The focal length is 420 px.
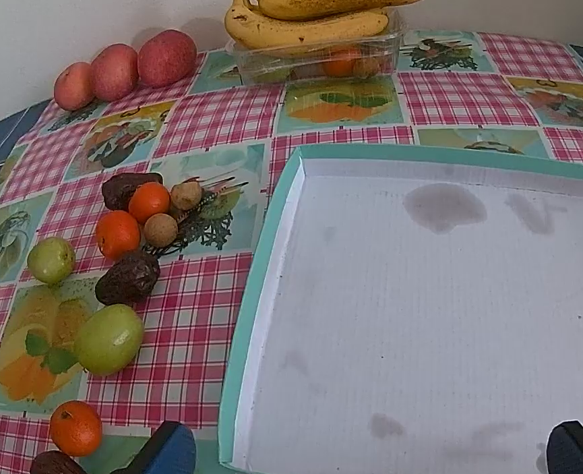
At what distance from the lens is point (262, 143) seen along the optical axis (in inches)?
14.65

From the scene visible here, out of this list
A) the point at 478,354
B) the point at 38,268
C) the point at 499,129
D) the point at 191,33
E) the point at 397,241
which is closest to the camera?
the point at 478,354

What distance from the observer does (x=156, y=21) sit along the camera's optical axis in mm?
536

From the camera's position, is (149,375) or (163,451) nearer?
(163,451)

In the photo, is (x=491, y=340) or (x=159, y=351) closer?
(x=491, y=340)

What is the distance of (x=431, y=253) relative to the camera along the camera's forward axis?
10.47 inches

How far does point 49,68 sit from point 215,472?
687 millimetres

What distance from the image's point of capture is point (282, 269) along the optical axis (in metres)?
0.280

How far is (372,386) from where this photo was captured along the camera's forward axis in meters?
0.217

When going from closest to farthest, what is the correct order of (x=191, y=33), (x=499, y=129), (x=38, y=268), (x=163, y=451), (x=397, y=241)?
(x=163, y=451)
(x=397, y=241)
(x=38, y=268)
(x=499, y=129)
(x=191, y=33)

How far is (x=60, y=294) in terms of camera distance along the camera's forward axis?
0.315 metres

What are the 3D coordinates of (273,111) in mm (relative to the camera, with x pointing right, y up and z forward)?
(-21, 125, 402)

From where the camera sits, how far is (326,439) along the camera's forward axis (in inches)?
7.97

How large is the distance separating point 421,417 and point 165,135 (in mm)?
364

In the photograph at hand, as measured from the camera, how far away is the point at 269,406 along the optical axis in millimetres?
221

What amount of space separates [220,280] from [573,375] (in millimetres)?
240

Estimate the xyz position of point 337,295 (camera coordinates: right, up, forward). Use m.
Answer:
(0.029, -0.037, 0.258)

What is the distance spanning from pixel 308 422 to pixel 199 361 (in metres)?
0.083

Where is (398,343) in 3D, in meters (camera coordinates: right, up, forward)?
(0.062, -0.062, 0.230)

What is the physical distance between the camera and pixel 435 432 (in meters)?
0.193

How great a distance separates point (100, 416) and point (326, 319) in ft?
0.546

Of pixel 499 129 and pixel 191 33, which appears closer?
pixel 499 129

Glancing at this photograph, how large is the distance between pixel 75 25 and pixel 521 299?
2.292 feet
